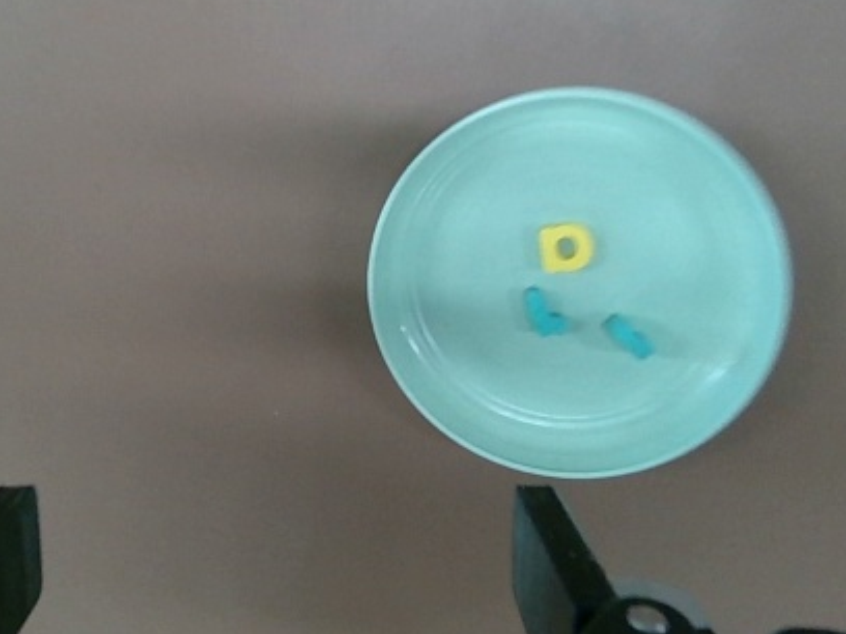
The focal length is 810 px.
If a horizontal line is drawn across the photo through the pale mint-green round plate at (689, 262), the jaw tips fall below it.
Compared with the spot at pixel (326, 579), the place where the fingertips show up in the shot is higher.
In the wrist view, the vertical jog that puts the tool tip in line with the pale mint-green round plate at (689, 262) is 11mm up.
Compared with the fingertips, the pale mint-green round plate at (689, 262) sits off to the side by 187mm to the right.
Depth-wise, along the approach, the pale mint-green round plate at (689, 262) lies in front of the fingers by 232mm.
